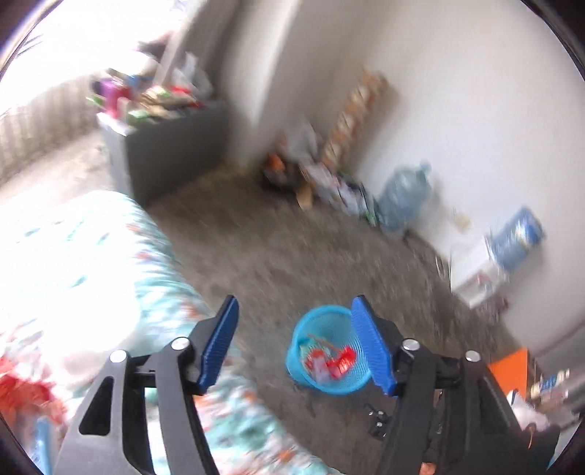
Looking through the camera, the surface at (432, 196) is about 126cm away.
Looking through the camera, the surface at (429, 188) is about 111cm away.
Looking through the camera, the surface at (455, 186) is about 113cm away.
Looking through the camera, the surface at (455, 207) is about 119cm away.
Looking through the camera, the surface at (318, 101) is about 128cm away.
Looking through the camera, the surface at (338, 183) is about 129cm away.
